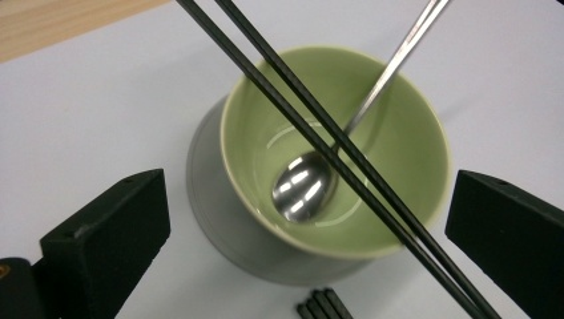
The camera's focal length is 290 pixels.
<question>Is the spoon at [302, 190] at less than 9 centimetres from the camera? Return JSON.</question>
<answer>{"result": false}</answer>
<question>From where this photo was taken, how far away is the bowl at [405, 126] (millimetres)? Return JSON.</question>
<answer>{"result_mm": 183}</answer>
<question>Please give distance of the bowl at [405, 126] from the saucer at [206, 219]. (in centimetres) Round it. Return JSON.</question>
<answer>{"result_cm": 14}</answer>
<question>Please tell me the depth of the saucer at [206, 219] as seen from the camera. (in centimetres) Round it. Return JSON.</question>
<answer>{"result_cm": 19}</answer>
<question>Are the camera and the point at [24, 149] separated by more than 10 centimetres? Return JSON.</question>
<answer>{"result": true}</answer>
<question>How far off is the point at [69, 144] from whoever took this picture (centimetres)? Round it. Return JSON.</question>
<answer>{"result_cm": 20}</answer>
